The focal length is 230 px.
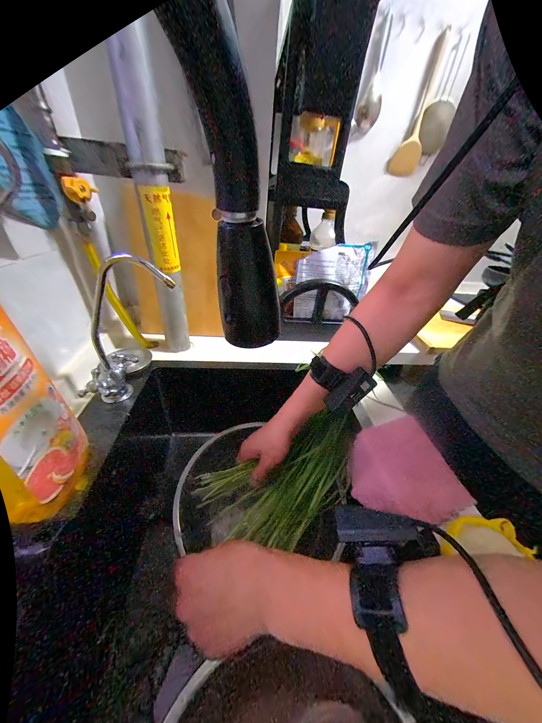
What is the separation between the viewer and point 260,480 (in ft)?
1.255

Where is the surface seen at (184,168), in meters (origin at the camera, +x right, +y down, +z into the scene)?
(-0.133, -0.295, 0.356)

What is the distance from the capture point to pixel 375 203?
2.781 feet

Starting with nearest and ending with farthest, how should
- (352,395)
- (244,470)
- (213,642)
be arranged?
(213,642), (352,395), (244,470)

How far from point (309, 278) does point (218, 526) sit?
1.582 feet

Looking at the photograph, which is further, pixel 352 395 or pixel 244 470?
pixel 244 470

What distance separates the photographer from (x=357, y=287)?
540mm

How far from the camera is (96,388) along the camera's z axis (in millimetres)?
322

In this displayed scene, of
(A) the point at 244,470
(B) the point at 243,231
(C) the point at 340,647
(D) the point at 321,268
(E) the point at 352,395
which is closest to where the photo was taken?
(B) the point at 243,231

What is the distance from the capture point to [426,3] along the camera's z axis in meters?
0.617

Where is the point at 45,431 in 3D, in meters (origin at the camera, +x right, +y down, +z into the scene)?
(-0.205, 0.064, 0.212)

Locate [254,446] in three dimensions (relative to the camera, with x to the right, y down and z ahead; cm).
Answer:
(-2.7, 14.2, 38.8)

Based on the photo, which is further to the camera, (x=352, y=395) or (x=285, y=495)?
(x=285, y=495)

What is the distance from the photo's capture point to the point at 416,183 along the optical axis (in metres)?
0.815

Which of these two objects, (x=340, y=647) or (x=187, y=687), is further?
(x=187, y=687)

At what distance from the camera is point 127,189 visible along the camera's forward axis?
0.376 metres

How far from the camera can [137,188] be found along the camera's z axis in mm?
318

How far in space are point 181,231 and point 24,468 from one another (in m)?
0.412

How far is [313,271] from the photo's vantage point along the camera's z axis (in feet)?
1.654

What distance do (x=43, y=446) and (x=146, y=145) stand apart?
41.7cm

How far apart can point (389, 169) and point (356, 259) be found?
0.571 meters

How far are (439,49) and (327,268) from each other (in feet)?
2.597

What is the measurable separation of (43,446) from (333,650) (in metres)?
0.291
